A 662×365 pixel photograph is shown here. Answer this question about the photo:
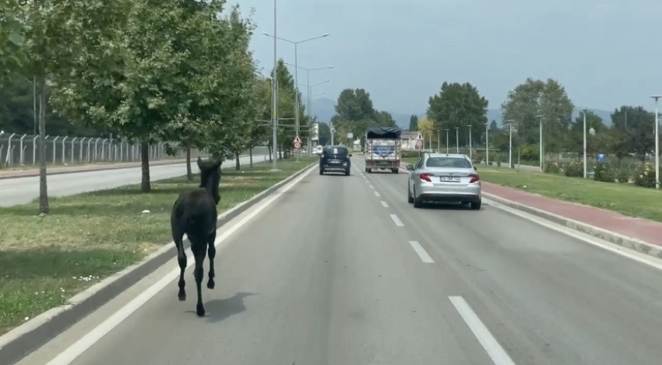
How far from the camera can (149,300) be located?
9.23 meters

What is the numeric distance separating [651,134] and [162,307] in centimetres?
6895

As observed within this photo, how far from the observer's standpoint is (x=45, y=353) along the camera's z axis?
6785 millimetres

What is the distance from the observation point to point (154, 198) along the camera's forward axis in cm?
2419

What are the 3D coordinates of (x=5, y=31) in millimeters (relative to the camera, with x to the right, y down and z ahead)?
(-3842, -1785, 9695)

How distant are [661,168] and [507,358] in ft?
143

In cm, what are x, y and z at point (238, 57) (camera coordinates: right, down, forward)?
(-381, -514, 3384)

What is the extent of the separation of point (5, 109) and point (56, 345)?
256ft

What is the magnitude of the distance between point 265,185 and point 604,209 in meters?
15.9

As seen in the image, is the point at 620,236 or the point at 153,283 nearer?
the point at 153,283

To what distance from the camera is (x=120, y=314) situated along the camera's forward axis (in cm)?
846

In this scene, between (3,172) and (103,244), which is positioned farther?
(3,172)

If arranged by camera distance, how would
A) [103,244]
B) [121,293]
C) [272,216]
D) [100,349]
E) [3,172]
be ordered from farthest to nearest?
[3,172] → [272,216] → [103,244] → [121,293] → [100,349]

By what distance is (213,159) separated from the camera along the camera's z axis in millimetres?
9898

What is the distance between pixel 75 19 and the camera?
17.0 metres

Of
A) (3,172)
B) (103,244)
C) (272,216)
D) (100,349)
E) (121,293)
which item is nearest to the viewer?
(100,349)

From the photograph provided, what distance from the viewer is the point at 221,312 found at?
866cm

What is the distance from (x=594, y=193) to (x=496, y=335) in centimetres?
2463

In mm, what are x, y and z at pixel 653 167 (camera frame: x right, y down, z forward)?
(18297, -841, 46625)

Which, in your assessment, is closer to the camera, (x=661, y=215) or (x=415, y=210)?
(x=661, y=215)

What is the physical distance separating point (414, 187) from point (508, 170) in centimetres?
4025

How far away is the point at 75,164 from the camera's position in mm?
69750

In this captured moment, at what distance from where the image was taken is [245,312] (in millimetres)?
8648
